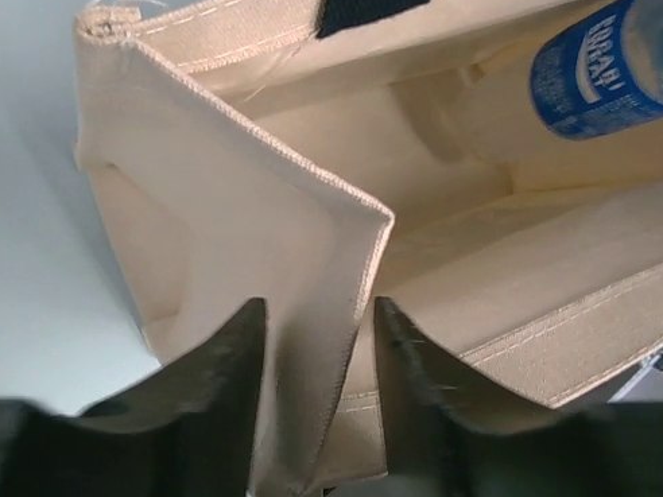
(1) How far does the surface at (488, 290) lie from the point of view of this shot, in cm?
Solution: Looks like 20.2 cm.
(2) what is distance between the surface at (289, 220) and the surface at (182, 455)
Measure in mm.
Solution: Approximately 86 mm.
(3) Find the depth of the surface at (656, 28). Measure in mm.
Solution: It's roughly 228 mm from the lens.
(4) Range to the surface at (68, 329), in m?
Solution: The depth is 0.319 m.
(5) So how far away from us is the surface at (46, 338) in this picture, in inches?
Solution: 12.3 in from the camera.
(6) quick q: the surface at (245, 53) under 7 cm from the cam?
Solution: No
